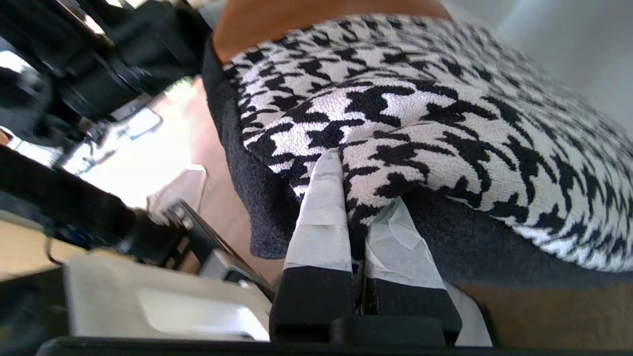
How far away does the point at <571, 19> sit from the point where this was shot?
Answer: 0.869 m
How far away does the point at <614, 78> sit from the point where this was shot?
Answer: 0.747 m
How far away does the point at <546, 326> sit from the point where this was shot?
Answer: 0.688 m
How far away does the point at <589, 319> sit from the point where this was shot?
Answer: 0.652 m
How far away does the point at <584, 317> sit from the point where this was shot?
Answer: 0.652 m
